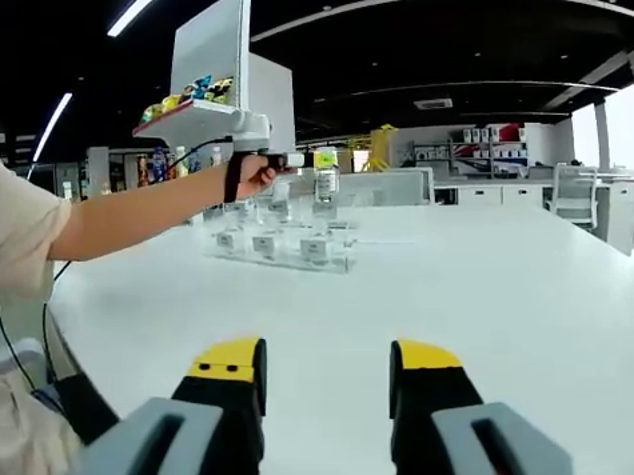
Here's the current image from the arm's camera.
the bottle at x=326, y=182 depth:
517 mm
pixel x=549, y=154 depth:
3786 mm
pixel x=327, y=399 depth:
190 mm
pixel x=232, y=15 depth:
1169 mm
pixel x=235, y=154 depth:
452 mm
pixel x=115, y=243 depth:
341 mm
